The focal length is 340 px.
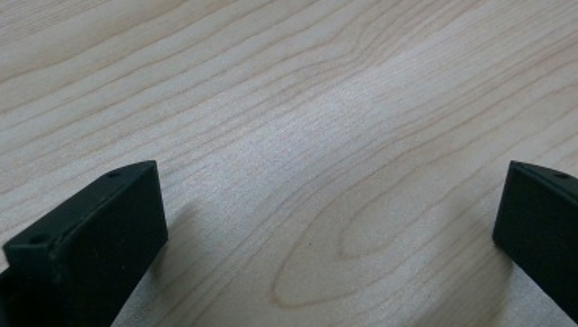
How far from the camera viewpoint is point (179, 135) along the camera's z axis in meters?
0.111

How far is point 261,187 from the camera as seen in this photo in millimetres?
103

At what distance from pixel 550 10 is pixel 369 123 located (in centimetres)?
9.1

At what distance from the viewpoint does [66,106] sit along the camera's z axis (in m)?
0.118

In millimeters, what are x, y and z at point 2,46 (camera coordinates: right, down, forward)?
(-105, -43, 130)

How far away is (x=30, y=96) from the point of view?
0.392ft

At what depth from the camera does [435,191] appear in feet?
0.329

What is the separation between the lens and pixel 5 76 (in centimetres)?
12.4

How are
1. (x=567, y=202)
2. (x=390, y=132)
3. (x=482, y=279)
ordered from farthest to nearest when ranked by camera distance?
(x=390, y=132)
(x=482, y=279)
(x=567, y=202)

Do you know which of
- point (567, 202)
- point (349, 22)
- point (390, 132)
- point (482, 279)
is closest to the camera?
point (567, 202)

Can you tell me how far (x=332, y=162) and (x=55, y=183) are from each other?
84 mm

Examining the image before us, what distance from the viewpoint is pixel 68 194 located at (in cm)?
10.4

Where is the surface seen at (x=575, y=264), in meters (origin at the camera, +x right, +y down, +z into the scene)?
(0.054, 0.019, 0.061)

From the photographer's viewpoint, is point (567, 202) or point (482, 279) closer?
point (567, 202)

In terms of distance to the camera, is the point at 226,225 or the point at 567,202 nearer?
the point at 567,202

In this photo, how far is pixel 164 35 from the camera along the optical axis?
0.427 feet

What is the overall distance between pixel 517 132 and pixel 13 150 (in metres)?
0.162

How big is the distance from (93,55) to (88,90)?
1.6cm

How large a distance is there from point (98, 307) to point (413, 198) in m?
0.082

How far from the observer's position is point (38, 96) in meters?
0.120

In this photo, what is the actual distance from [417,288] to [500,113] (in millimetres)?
65

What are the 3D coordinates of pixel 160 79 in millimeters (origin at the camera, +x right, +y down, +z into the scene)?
(-44, -29, 121)
